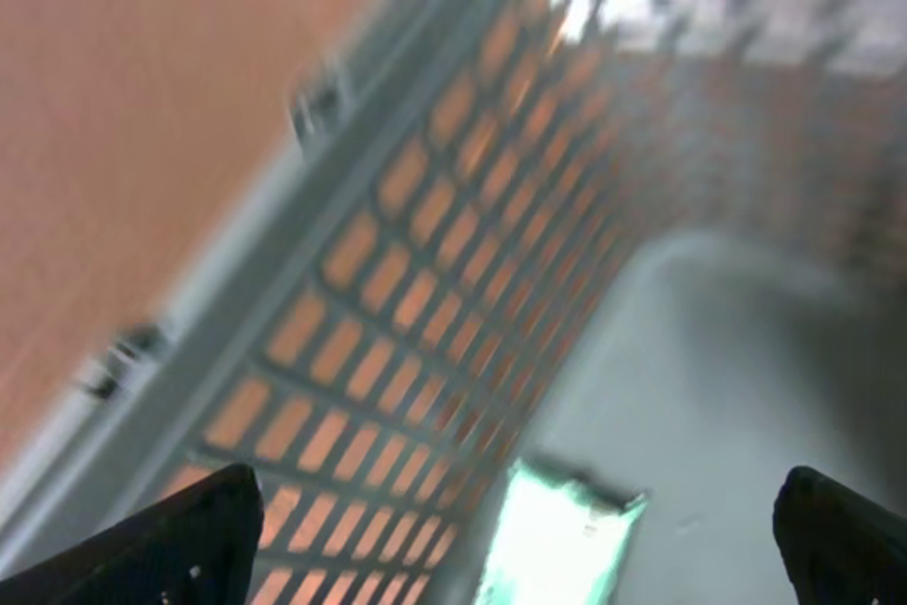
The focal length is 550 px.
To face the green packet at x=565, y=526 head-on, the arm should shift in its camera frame down.
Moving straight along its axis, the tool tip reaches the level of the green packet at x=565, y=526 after 16.8 centimetres.
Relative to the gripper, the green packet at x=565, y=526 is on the right.
